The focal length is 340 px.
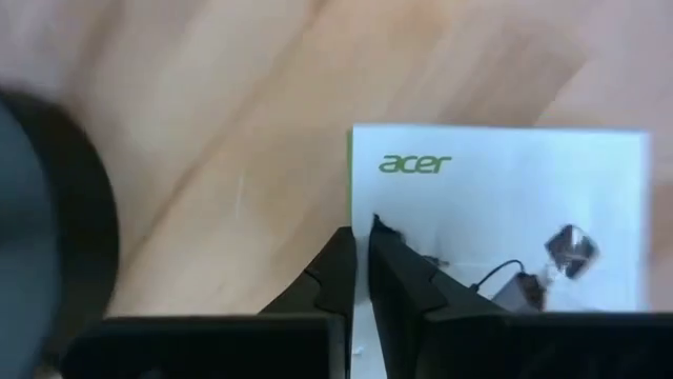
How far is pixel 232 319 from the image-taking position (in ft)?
0.118

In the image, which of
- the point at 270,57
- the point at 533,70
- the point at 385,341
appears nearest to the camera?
the point at 385,341

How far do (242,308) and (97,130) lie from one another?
4.10 inches

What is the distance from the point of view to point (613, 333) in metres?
0.034

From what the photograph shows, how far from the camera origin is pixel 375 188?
0.339 feet

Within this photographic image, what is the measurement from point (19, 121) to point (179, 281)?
8.9 cm

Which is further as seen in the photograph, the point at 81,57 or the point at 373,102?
the point at 81,57

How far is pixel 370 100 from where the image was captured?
128 millimetres

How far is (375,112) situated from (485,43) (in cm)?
4.5

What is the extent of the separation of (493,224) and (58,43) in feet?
0.665

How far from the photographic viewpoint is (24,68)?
16.4 cm

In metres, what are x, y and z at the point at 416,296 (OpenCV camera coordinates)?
(0.016, 0.020, 0.065)

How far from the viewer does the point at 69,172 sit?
13.8 cm

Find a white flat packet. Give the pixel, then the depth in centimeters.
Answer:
(504, 200), 10.1 centimeters

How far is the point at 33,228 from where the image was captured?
130 mm

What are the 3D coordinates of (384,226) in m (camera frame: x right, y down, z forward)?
(0.015, 0.012, 0.104)

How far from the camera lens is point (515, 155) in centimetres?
10.1

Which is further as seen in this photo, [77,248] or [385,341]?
[77,248]
